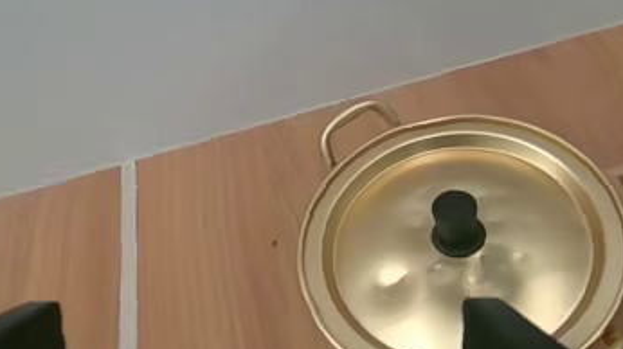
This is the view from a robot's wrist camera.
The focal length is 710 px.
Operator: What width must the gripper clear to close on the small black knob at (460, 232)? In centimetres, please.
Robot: A grasp on the small black knob at (460, 232) requires a jaw opening of about 2.3 cm.
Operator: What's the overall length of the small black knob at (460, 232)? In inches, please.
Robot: The maximum extent of the small black knob at (460, 232) is roughly 1.3 in.
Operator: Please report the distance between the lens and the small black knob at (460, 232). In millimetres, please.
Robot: The small black knob at (460, 232) lies at roughly 348 mm from the camera.
